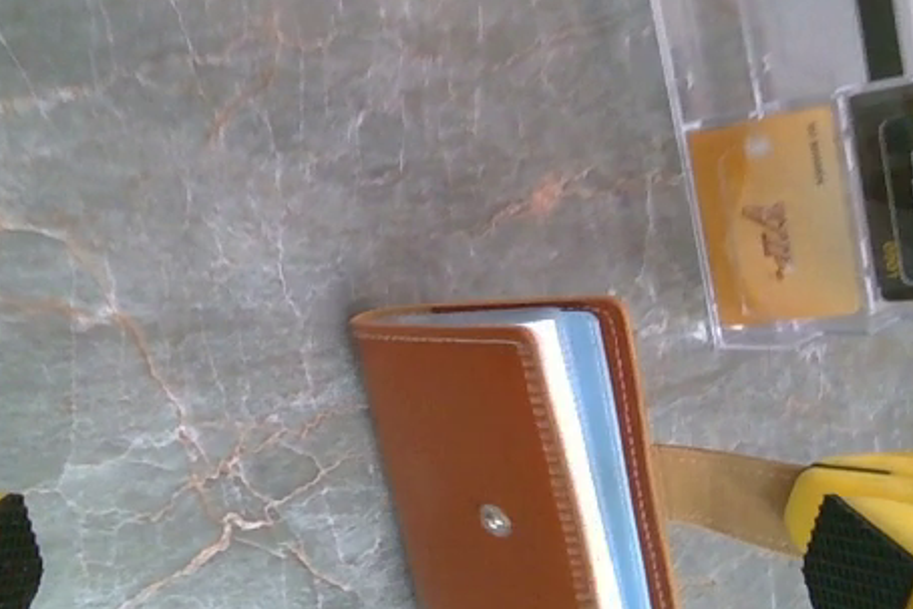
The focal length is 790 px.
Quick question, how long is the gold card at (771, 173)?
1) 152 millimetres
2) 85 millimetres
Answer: 2) 85 millimetres
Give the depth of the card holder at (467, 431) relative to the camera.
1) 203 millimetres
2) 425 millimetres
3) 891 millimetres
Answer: 1) 203 millimetres
